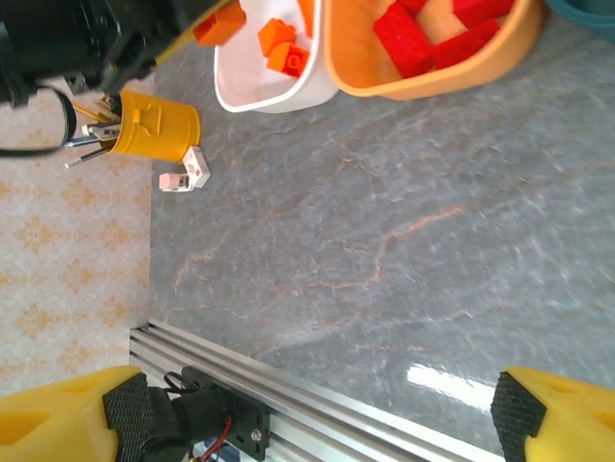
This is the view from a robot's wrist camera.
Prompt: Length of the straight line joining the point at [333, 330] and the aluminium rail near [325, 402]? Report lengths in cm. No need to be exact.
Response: 8

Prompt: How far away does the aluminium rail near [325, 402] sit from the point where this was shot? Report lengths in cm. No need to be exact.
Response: 43

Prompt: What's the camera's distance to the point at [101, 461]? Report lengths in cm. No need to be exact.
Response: 8

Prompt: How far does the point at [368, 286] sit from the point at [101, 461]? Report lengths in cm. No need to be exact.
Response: 33

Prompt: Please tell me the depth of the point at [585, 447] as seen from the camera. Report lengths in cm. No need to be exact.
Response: 6

